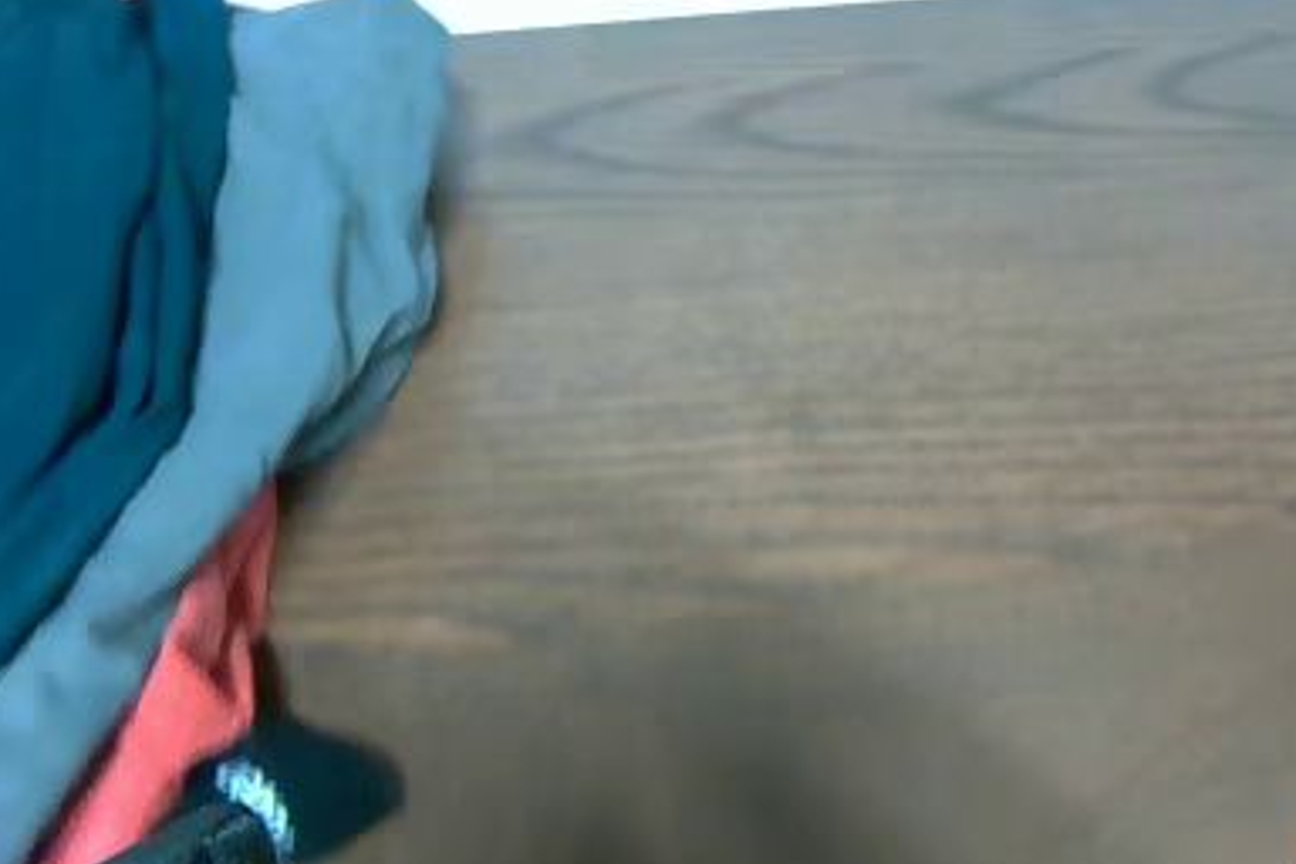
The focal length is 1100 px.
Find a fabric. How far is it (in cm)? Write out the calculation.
Position in the image: (194, 710)
Edge pixels: (143, 692), (234, 743)
Span in pixels = √((234 − 143)² + (743 − 692)²) = 104 px
Actual span ≈ 2.4 cm
Depth = focal length × actual span ÷ span in pixels = 1100 × 2.4 ÷ 104 = 25.4 cm
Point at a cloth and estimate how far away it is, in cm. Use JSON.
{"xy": [322, 231], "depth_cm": 36.0}
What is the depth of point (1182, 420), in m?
0.37
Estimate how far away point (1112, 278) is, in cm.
42.0
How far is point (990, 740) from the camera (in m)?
0.30
